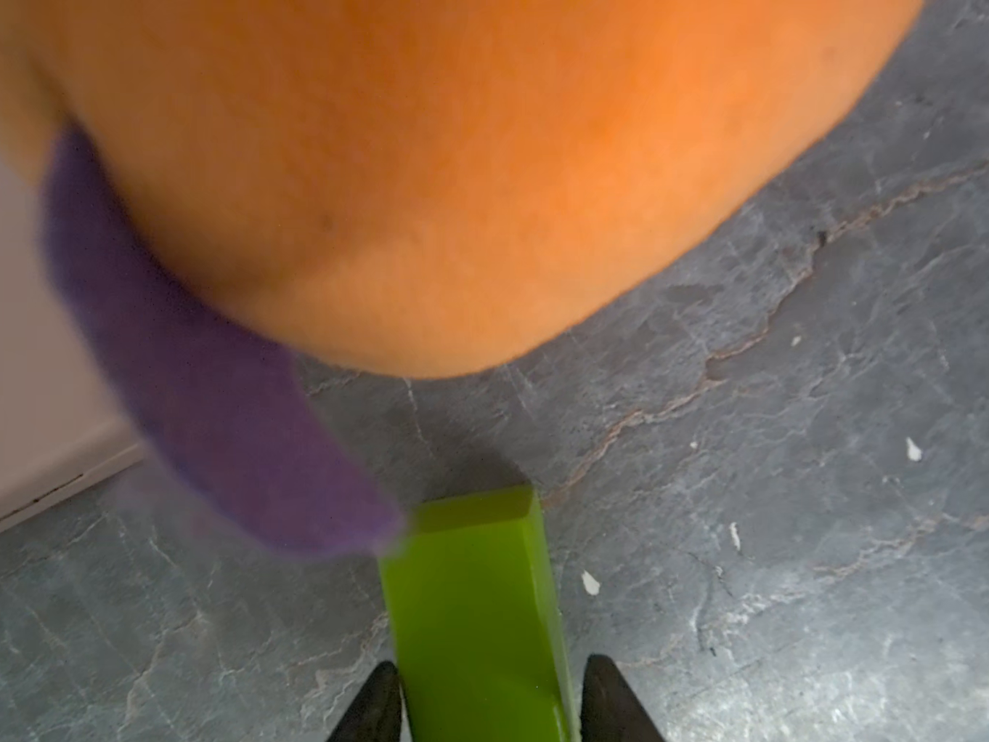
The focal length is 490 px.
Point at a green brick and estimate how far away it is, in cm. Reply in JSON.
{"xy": [470, 583], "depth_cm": 8.6}
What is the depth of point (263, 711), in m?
0.125
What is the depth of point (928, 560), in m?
0.103
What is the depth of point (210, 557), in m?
0.125
